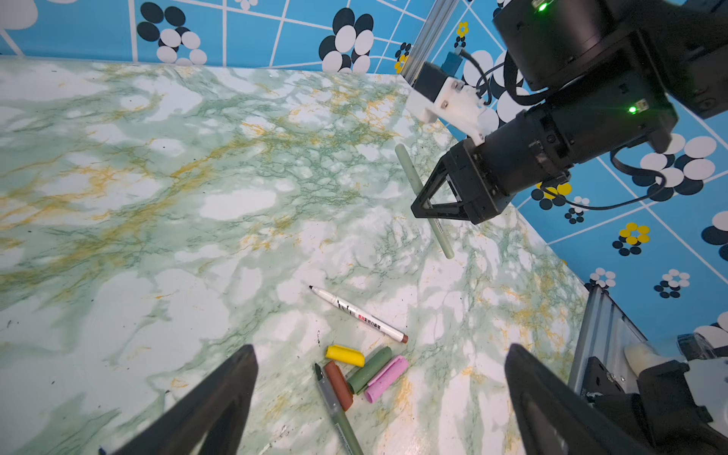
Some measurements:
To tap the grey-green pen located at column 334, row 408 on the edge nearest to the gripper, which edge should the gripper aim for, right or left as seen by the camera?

Right.

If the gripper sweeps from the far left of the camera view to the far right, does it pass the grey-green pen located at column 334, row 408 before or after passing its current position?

Before.

